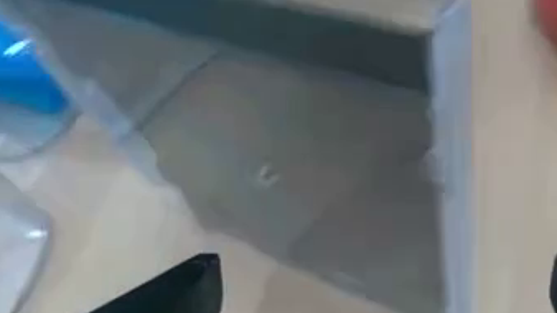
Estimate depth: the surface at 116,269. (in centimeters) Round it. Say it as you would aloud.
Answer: twenty-four centimetres
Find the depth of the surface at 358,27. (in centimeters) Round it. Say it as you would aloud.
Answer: nine centimetres
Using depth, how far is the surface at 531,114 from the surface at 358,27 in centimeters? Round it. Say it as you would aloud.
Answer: sixteen centimetres
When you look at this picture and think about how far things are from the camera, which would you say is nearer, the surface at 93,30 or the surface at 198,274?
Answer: the surface at 198,274
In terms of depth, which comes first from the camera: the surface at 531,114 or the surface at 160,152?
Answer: the surface at 160,152
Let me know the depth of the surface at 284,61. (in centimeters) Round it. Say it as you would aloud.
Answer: ten centimetres
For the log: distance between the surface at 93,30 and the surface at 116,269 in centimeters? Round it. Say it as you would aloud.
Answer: thirteen centimetres
